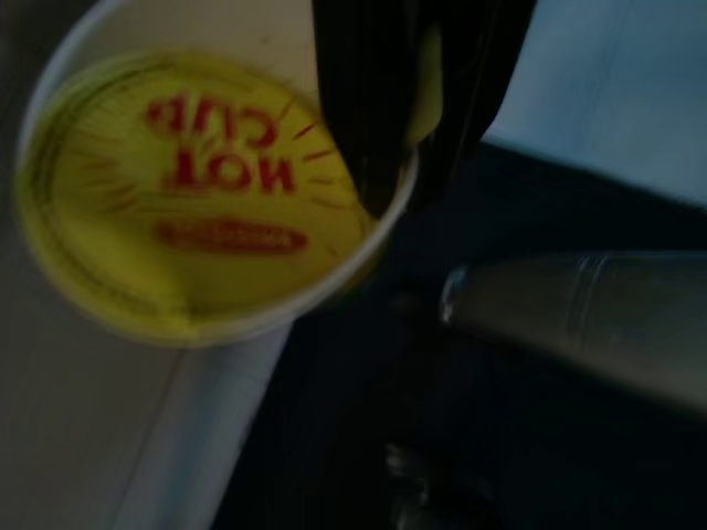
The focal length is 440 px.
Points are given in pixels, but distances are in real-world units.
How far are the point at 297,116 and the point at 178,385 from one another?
2.773ft

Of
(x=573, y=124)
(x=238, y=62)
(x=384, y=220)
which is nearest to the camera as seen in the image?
(x=384, y=220)

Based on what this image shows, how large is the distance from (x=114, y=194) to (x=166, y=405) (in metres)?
0.848

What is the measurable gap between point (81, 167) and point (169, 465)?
0.878m

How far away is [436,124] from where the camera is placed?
0.235 feet

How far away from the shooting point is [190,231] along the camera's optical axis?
0.349 feet

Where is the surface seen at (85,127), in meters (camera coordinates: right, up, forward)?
(-0.065, 0.035, 0.106)

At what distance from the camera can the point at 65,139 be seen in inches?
4.04

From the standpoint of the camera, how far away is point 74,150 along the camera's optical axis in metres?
0.103

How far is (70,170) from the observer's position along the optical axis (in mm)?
102

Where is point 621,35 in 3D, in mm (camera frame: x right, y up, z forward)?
(513, 455, 841)

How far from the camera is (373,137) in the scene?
7.4 centimetres

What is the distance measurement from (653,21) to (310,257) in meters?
1.053

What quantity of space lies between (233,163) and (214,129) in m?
0.011

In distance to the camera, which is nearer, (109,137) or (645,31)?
(109,137)

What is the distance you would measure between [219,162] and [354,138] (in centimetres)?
5.4

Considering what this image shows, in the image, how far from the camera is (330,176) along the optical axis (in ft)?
0.380

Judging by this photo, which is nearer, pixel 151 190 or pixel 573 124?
pixel 151 190

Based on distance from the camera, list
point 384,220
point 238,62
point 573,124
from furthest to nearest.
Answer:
point 573,124, point 238,62, point 384,220

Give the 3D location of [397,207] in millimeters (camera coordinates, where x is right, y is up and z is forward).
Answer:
(8, 13, 85)

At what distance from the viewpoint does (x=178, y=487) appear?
0.829 meters

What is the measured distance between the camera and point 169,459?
83.5 cm

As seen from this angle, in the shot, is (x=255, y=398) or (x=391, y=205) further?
(x=255, y=398)
